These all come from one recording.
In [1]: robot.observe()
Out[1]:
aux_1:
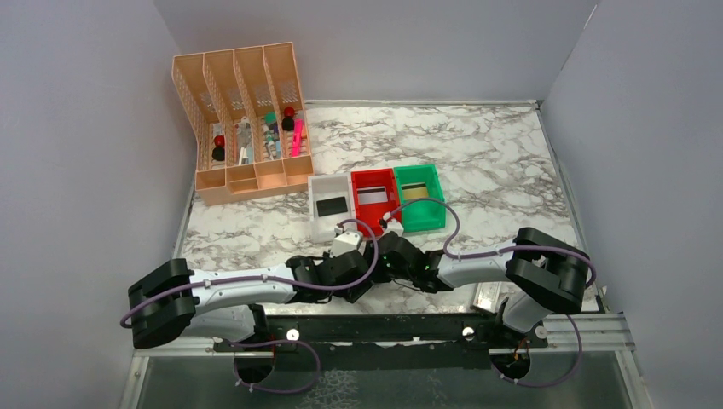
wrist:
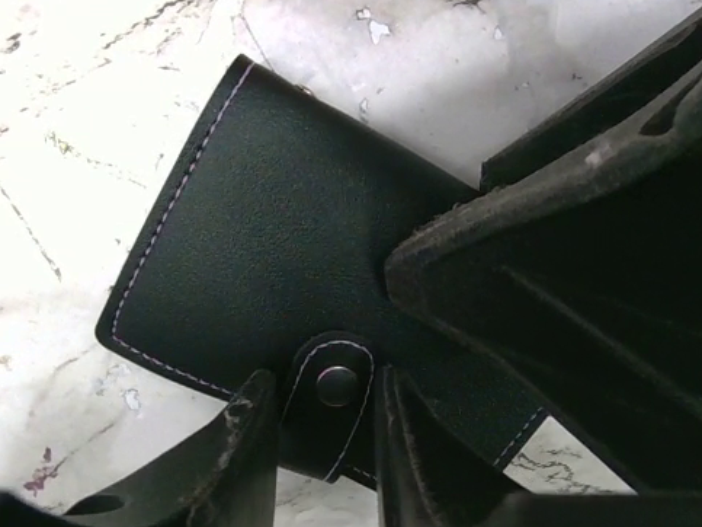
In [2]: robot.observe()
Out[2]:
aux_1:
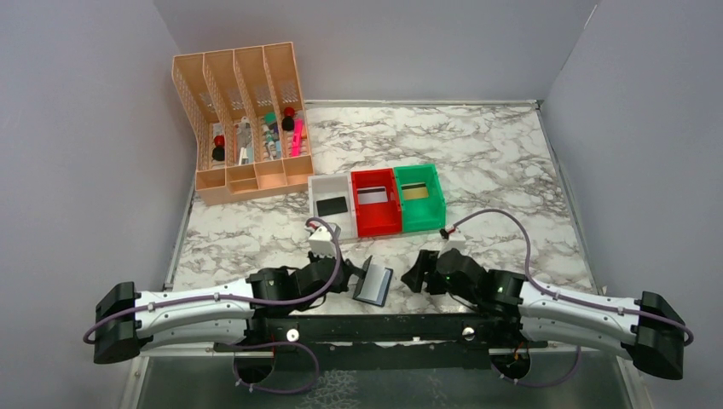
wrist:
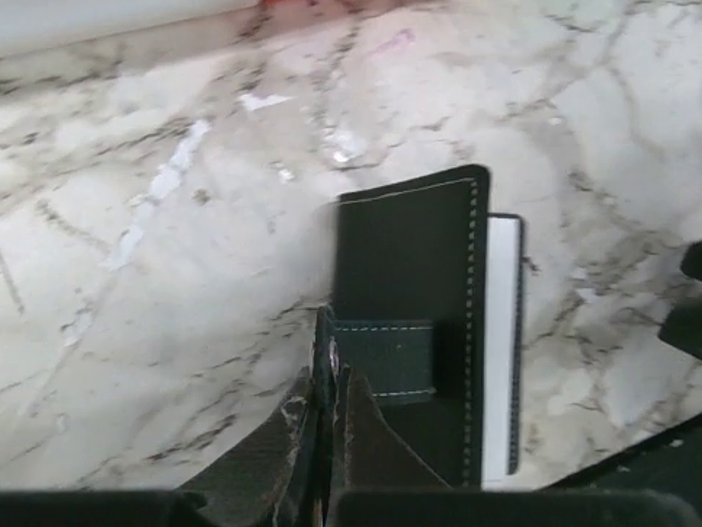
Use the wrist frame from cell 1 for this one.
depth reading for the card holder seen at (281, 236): 143 mm
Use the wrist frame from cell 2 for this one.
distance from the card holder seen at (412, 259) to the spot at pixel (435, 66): 105 mm
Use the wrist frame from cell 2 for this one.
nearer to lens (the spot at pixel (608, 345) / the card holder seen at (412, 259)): the card holder seen at (412, 259)
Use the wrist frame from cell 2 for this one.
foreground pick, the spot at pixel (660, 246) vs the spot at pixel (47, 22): the spot at pixel (47, 22)
